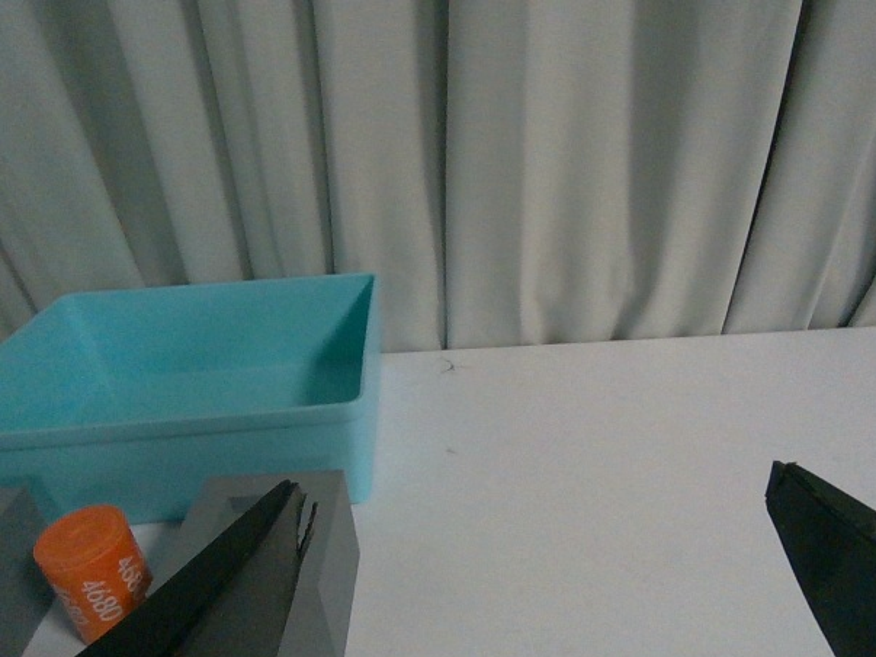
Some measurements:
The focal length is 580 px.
The orange cylinder lies to the gripper's left.
To line up on the orange cylinder, the camera view shows the gripper should go down.
The orange cylinder lies ahead of the gripper tips, along the gripper axis, by 0.148 m.
